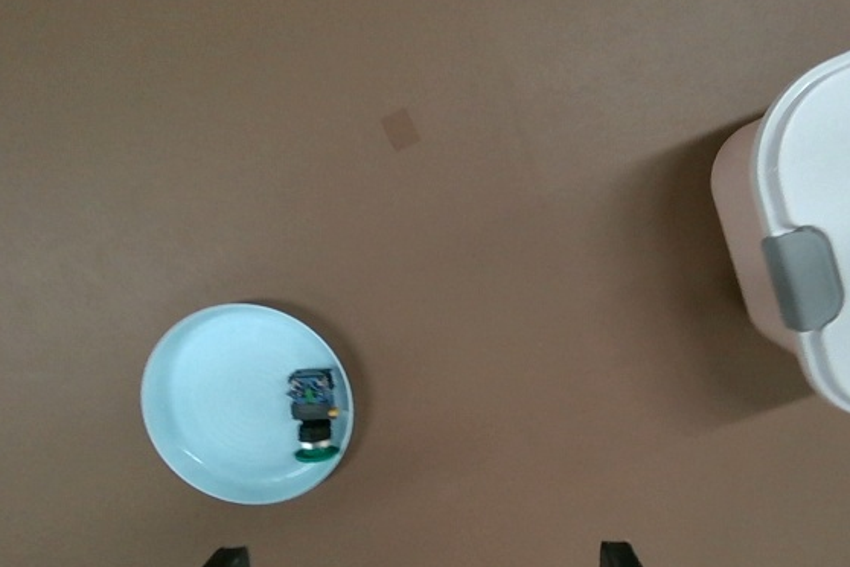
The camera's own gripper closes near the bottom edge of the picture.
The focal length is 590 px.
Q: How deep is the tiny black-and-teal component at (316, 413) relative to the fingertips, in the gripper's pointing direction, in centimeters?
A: That'd be 33.9 cm.
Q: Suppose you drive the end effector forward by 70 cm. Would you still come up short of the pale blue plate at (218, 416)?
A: Nope
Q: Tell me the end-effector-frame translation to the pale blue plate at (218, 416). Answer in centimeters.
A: In the end effector's own frame, reaching the pale blue plate at (218, 416) takes a move of 21.5 cm to the left, 4.8 cm down and 36.5 cm forward.
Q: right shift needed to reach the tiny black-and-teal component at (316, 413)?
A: Nope
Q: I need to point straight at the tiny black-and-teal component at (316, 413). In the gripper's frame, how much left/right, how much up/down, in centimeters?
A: Move the gripper 11.9 cm to the left and 3.8 cm down.
